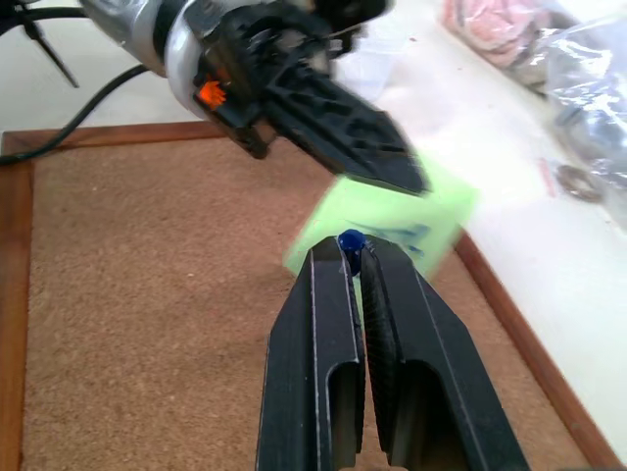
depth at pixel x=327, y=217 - 6 inches
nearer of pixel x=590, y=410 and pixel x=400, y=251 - pixel x=400, y=251
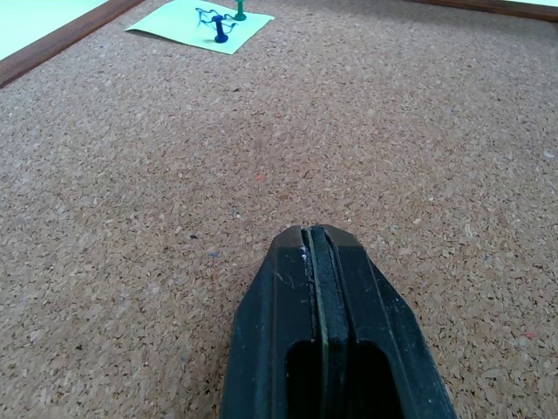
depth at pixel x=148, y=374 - 3 inches
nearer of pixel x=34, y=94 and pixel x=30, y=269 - pixel x=30, y=269
